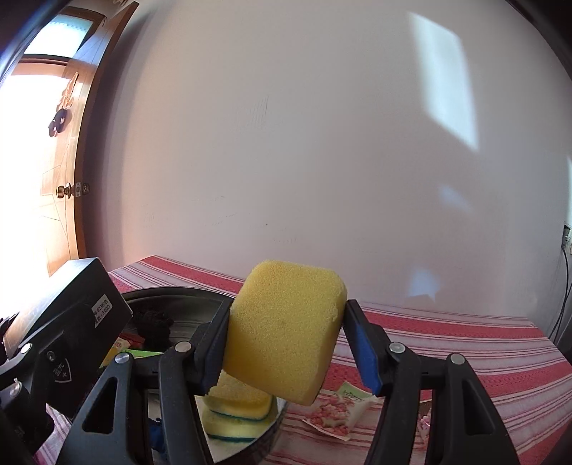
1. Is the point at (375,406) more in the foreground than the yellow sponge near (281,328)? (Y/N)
N
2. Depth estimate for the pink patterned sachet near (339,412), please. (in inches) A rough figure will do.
about 7 inches
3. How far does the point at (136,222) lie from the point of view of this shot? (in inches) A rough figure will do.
about 23 inches
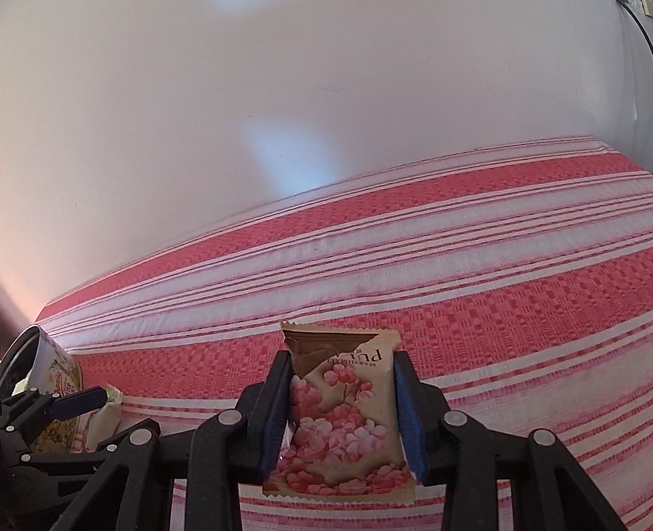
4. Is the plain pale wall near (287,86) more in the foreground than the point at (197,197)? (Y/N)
Y
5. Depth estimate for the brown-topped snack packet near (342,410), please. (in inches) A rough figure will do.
about 4 inches
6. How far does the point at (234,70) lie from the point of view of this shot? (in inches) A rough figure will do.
about 11 inches
